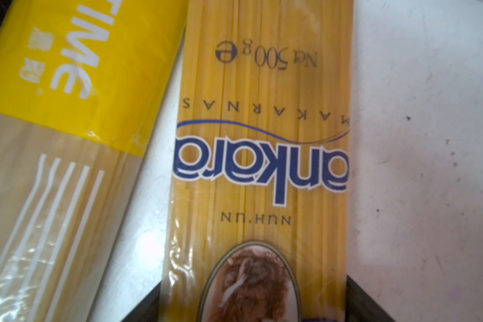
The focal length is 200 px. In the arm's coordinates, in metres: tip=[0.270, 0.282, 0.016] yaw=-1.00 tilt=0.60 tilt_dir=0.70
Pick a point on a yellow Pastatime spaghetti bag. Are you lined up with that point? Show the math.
Yellow Pastatime spaghetti bag: at (29, 241)
Spot straight below the gripper: (250, 285)
Offset right in the image: about -0.087 m
Offset up in the image: about 0.023 m
Image right, in the arm's axes = (cos(yaw), sin(yaw)) = (cos(-1.00), sin(-1.00)) = (0.540, -0.841)
Image up, in the arm's axes = (-sin(yaw), cos(yaw)) = (0.841, 0.540)
Move = offset right * image right + offset up * image up = -0.087 * (0.540, -0.841) + 0.023 * (0.841, 0.540) = (-0.028, 0.086) m
New position = tip + move = (0.270, 0.282) + (-0.028, 0.086) = (0.242, 0.368) m
Distance to move = sqrt((-0.028)^2 + 0.086^2) = 0.090 m
Lined up (within 0.02 m)? 0.090 >= 0.02, so no
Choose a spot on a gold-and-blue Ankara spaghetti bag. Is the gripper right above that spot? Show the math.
Gold-and-blue Ankara spaghetti bag: at (256, 151)
Spot straight below the gripper: (250, 285)
Offset right in the image: about 0.004 m
Offset up in the image: about 0.057 m
Image right, in the arm's axes = (cos(yaw), sin(yaw)) = (cos(-1.00), sin(-1.00)) = (0.540, -0.841)
Image up, in the arm's axes = (-sin(yaw), cos(yaw)) = (0.841, 0.540)
Move = offset right * image right + offset up * image up = 0.004 * (0.540, -0.841) + 0.057 * (0.841, 0.540) = (0.050, 0.027) m
New position = tip + move = (0.270, 0.282) + (0.050, 0.027) = (0.320, 0.309) m
Distance to move = sqrt(0.050^2 + 0.027^2) = 0.057 m
Lined up (within 0.02 m)? 0.057 >= 0.02, so no
